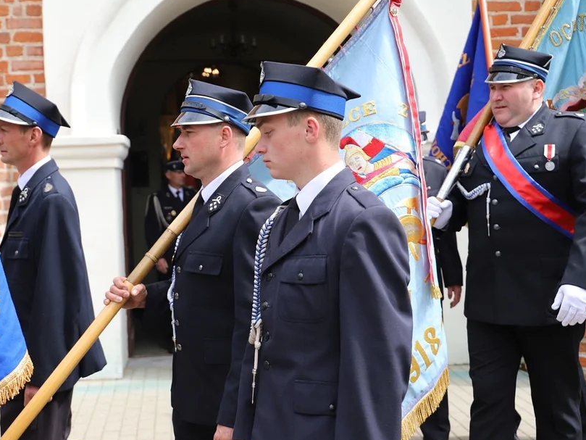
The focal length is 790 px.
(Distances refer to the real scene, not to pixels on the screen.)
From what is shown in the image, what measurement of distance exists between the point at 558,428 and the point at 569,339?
1.31ft

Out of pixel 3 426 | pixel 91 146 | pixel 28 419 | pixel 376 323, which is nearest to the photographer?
pixel 376 323

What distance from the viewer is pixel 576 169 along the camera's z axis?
3.59 meters

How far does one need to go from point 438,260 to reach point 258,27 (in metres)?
7.31

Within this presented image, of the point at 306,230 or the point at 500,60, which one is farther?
the point at 500,60

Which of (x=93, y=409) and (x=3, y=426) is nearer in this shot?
(x=3, y=426)

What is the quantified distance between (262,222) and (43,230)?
1.10 metres

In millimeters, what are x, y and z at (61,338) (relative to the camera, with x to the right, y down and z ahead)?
(-968, 498, 3259)

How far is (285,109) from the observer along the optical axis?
229 cm

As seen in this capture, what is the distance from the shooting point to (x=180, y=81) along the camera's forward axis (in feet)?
40.7

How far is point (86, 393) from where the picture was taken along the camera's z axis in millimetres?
6290

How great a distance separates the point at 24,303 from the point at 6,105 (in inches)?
34.8

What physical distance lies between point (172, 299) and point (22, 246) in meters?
0.81

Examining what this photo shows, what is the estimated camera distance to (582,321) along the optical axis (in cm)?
341

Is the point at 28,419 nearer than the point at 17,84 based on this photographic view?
Yes

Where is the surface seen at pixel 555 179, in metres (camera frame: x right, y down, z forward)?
(1.20, -0.19, 3.67)

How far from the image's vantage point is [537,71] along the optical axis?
3757 mm

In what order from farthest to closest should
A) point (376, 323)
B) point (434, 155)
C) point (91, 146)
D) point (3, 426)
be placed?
point (91, 146), point (434, 155), point (3, 426), point (376, 323)

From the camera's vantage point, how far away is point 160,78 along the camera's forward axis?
12.4m

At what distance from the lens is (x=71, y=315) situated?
10.9ft

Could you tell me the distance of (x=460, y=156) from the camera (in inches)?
159

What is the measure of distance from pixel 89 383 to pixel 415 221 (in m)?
4.08

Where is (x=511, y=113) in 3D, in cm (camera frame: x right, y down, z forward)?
(104, -51, 382)
